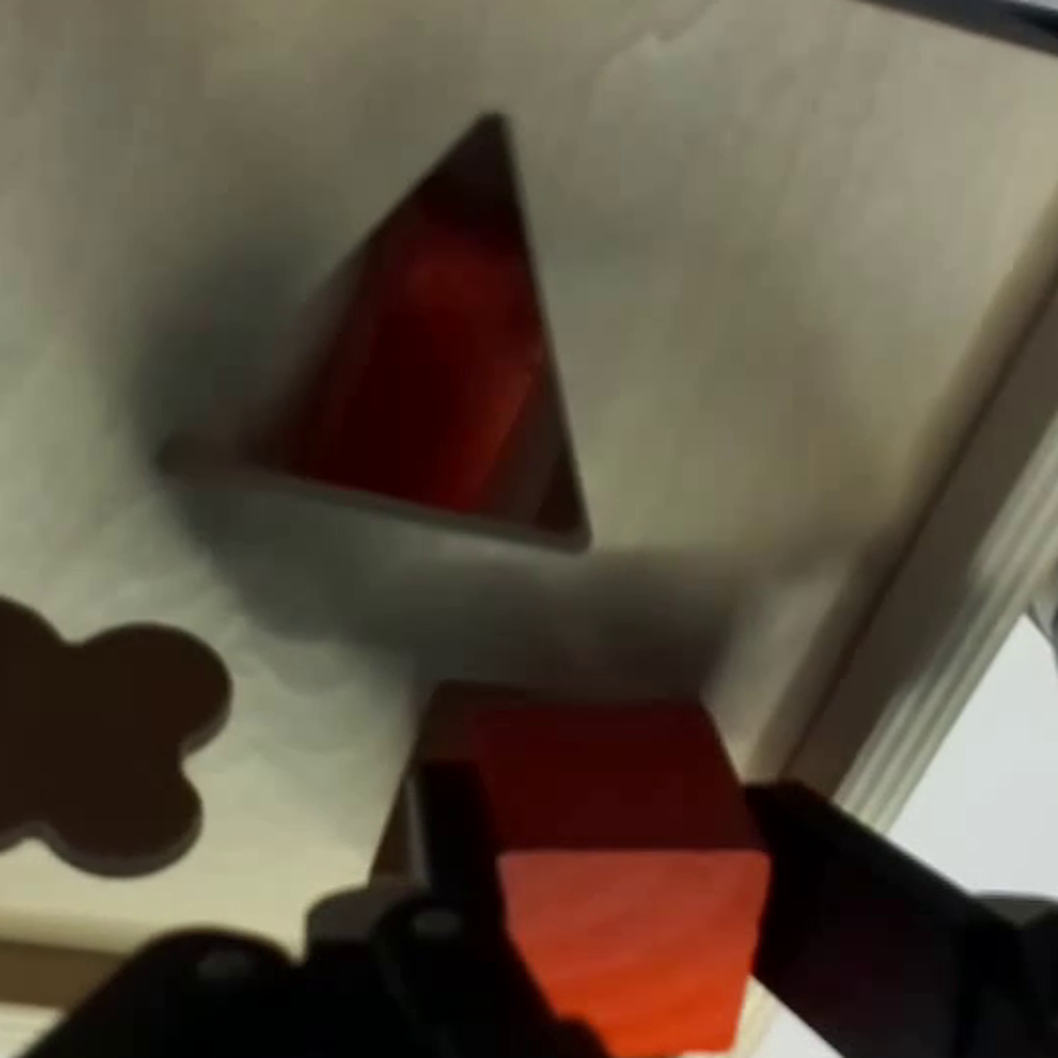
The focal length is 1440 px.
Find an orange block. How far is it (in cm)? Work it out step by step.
Position in the image: (629, 854)
Edge pixels: (599, 706), (670, 1052)
Size in pixels = √((670 − 599)² + (1052 − 706)²) = 353 px
Physical size ≈ 4.0 cm
Depth = focal length × physical size ÷ size in pixels = 1440 × 4.0 ÷ 353 = 16.3 cm
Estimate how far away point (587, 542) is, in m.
0.156
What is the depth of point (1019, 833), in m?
0.373
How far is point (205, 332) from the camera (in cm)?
13.7
